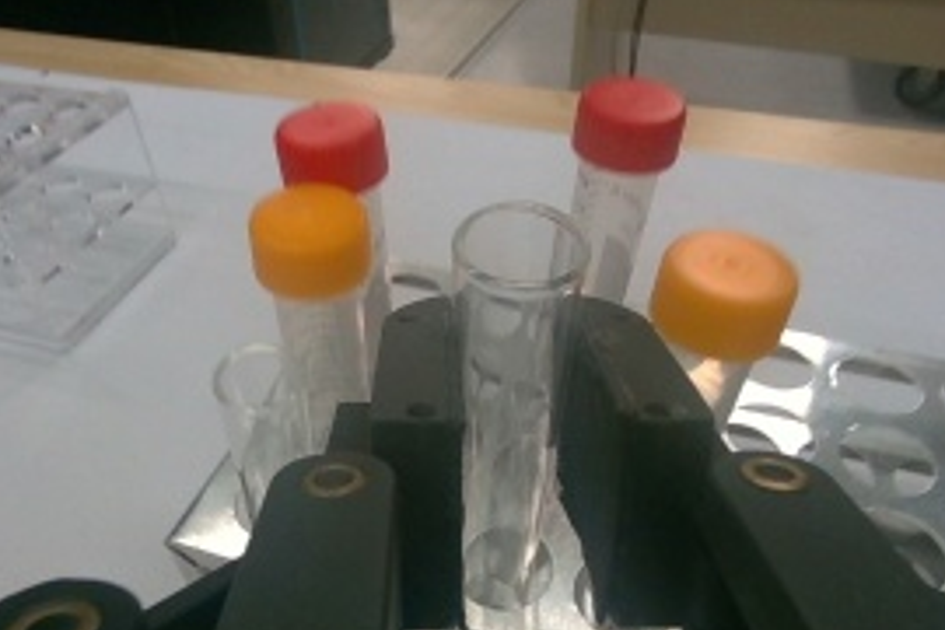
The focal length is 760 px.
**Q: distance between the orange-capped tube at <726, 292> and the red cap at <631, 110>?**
The straight-line distance between the orange-capped tube at <726, 292> and the red cap at <631, 110> is 0.050 metres.

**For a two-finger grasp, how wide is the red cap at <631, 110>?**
The breadth of the red cap at <631, 110> is about 0.019 metres.

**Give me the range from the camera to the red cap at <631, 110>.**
The distance from the camera to the red cap at <631, 110> is 0.143 metres.

